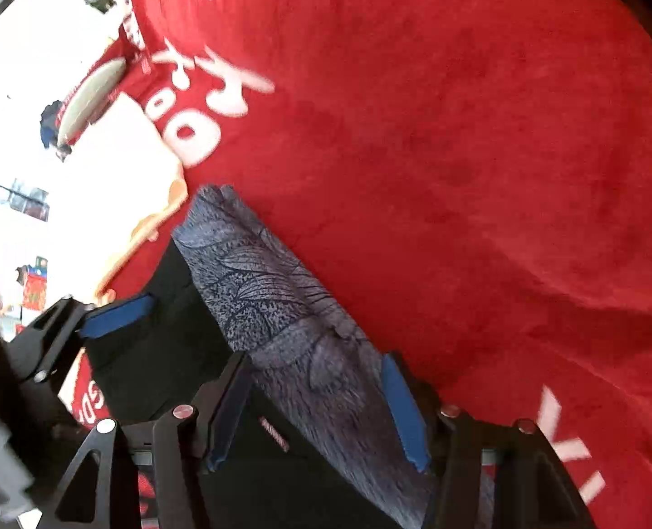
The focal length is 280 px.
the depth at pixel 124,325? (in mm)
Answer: 188 millimetres from the camera.
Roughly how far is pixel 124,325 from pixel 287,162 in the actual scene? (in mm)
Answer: The distance is about 193 millimetres.
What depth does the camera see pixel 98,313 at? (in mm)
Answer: About 151 millimetres.
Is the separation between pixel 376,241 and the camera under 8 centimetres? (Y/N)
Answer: N.
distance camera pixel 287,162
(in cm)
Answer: Roughly 20.6 centimetres.
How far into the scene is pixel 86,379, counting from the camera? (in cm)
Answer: Close to 20.1 centimetres.
